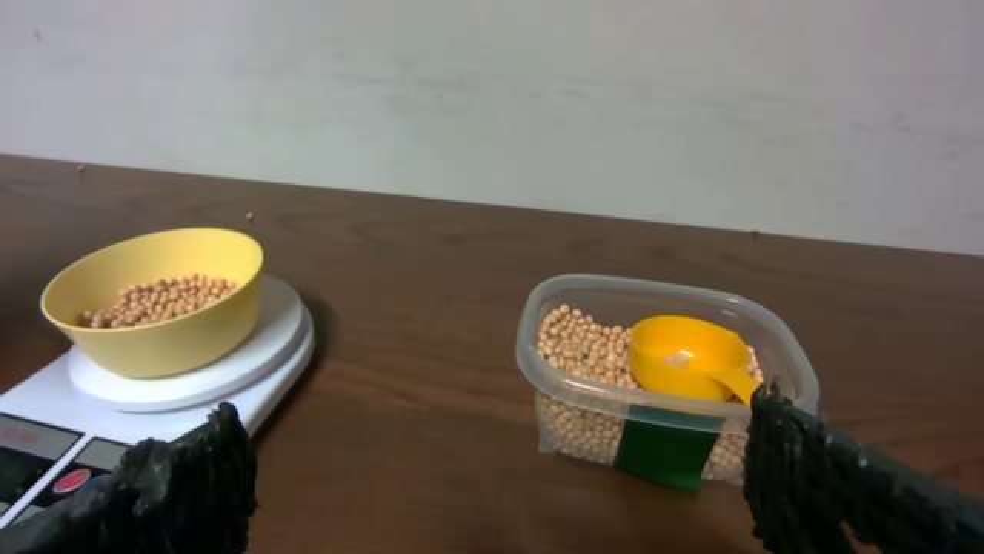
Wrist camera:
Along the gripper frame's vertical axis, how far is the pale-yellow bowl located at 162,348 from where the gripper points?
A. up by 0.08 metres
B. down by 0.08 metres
B
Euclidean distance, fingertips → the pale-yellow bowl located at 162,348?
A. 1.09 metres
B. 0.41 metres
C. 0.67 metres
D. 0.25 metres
D
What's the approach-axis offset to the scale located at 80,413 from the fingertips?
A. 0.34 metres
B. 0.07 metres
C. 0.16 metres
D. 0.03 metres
C
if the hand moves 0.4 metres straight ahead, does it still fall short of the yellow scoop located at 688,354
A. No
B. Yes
A
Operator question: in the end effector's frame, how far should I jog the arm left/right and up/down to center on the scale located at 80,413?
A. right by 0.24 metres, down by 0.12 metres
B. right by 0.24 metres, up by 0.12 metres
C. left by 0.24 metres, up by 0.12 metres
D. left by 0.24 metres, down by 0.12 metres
D
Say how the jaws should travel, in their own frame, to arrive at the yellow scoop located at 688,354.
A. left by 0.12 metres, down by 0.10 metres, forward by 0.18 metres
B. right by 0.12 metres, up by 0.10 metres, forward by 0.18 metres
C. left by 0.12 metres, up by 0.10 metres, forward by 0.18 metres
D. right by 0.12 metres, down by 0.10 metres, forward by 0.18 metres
D
